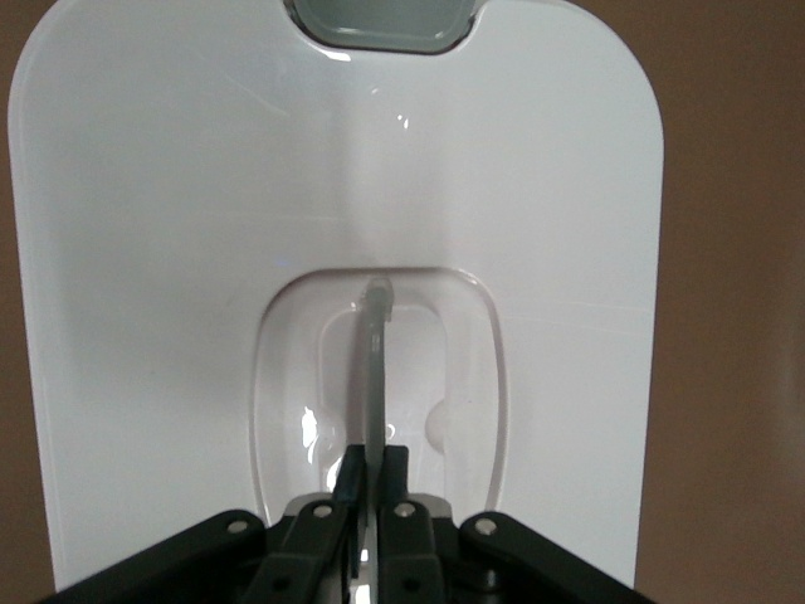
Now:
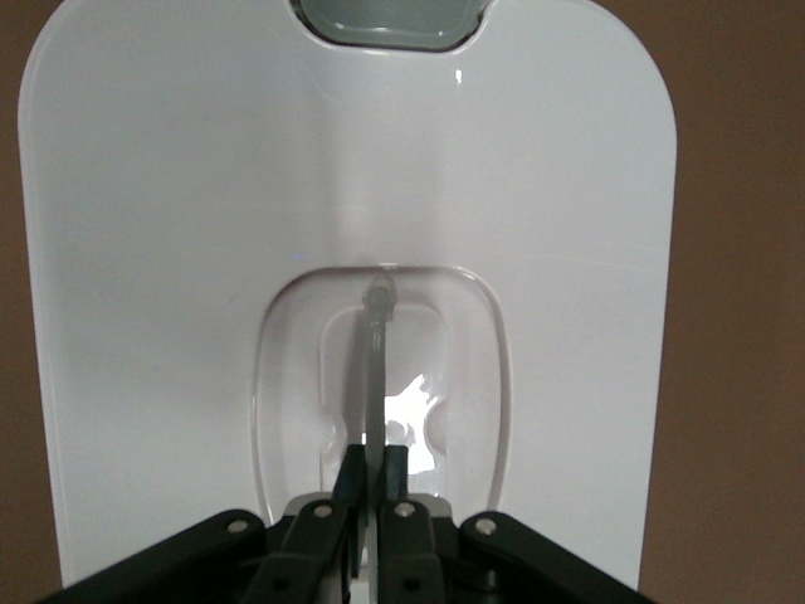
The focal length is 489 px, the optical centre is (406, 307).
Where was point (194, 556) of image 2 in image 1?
on the gripper
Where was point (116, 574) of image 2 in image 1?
on the gripper
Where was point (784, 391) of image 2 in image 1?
[694, 433]
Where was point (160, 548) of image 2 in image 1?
on the gripper
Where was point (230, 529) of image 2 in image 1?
on the gripper
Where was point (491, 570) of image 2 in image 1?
on the gripper
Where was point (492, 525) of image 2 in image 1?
on the gripper
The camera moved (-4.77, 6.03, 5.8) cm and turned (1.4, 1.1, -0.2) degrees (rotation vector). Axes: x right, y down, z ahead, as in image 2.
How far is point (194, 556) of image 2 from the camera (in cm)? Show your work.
In image 1: it moves with the camera, so can't triangulate
Depth ≈ 10.0 cm
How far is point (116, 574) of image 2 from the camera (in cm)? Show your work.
In image 1: it moves with the camera, so can't triangulate
Depth ≈ 9.5 cm
